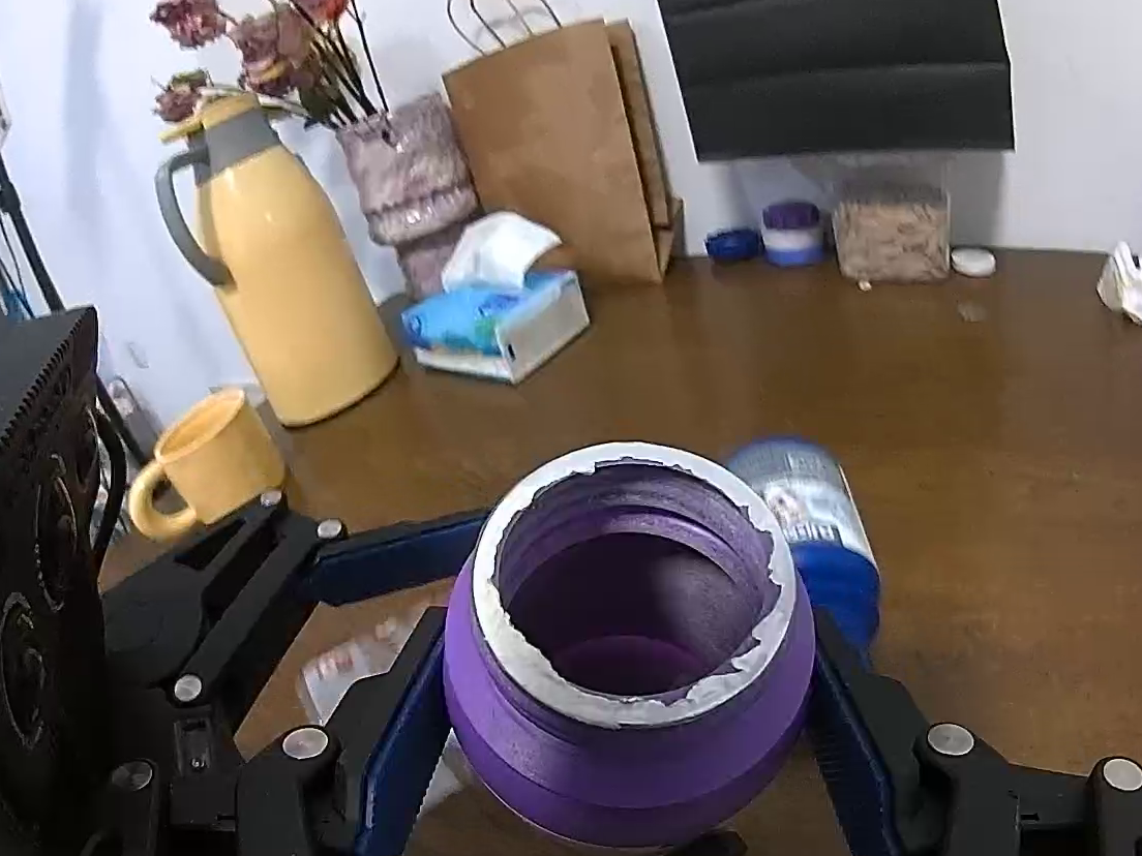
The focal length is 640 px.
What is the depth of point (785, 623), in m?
0.082
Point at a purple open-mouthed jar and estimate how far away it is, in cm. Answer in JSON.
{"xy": [627, 670], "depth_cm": 13.3}
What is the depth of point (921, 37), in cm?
32.9
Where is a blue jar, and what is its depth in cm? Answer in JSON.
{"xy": [800, 479], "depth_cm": 23.9}
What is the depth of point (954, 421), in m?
0.337
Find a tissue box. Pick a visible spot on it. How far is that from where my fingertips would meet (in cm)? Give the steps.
Where the fingertips would meet: at (632, 623), depth ≈ 12.9 cm
Tissue box: at (472, 329), depth ≈ 48.5 cm
Forward = object depth − fingertip depth = 48.5 − 12.9 = 35.6 cm
Right of the fingertips ≈ -12.3 cm
Down from the fingertips ≈ -13.0 cm
Straight-line distance = √(forward² + right² + down²) = √(35.6² + (-12.3)² + (-13.0)²) = 39.8 cm
